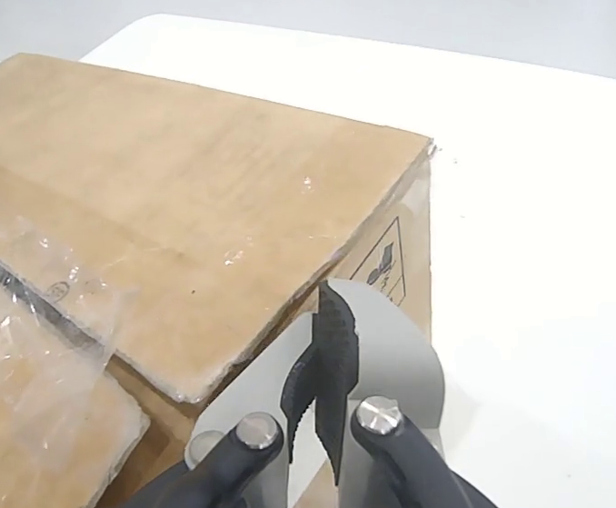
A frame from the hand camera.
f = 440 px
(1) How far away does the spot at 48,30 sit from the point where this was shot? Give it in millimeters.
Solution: About 2769 millimeters.
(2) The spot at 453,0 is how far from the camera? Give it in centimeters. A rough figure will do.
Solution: Around 184 centimeters.
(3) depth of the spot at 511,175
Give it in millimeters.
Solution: Around 356 millimeters.
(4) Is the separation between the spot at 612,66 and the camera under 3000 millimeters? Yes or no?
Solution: Yes.
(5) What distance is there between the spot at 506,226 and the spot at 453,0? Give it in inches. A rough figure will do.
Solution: I'd say 73 inches.
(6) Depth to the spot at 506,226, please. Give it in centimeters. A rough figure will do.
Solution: About 33 centimeters.
